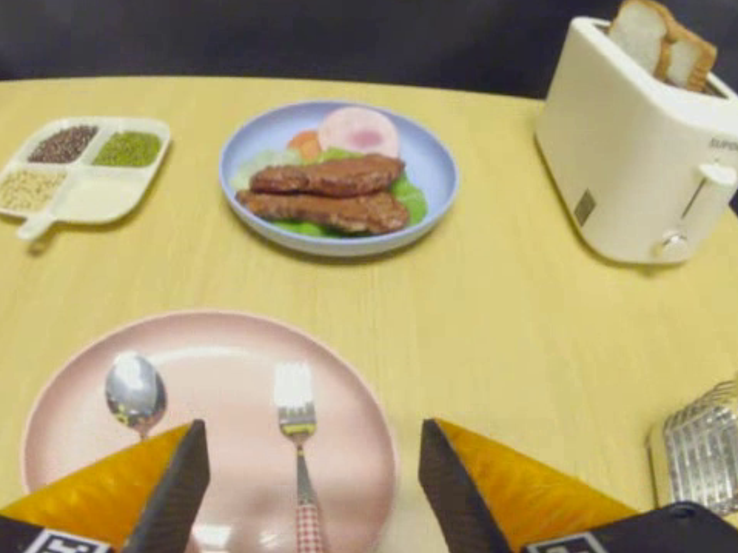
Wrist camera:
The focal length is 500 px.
- Depth reading at the point at (80, 258), in meters? Leave out the unit.
= 0.335
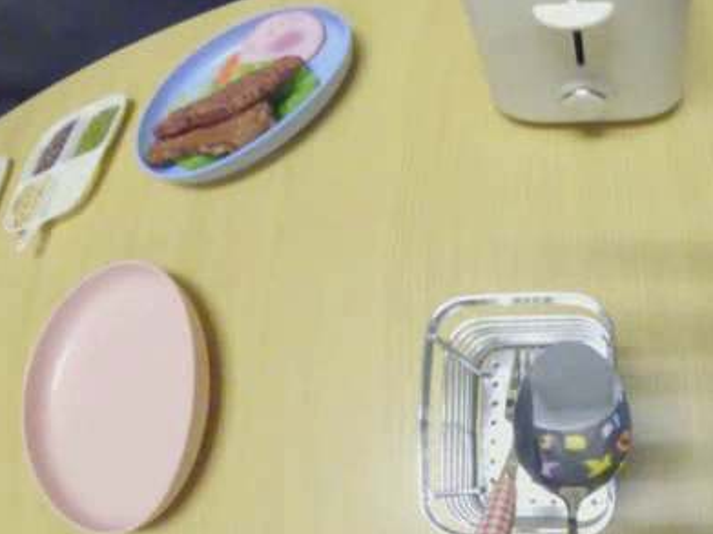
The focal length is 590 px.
- Depth reading at the point at (533, 252), in meters? Leave out the unit.
= 0.346
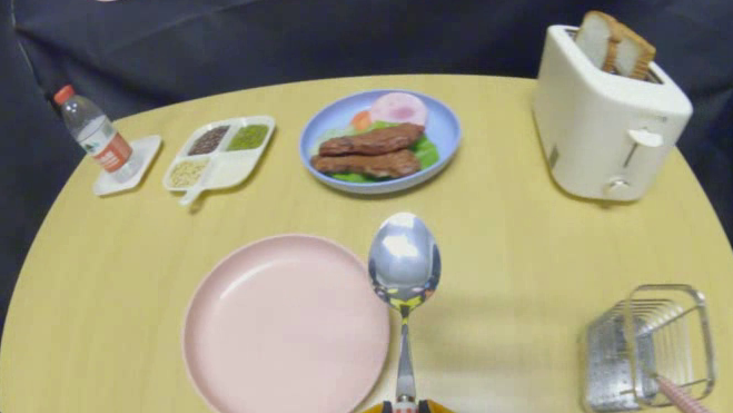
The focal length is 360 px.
- Depth reading at the point at (263, 75), in meters? Leave out the unit.
= 0.720
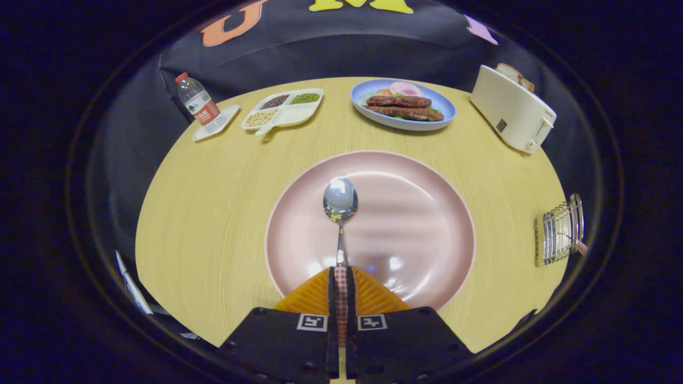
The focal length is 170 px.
- Depth reading at the large pink plate seen at (427, 213), in meters? Leave out the unit.
= 0.173
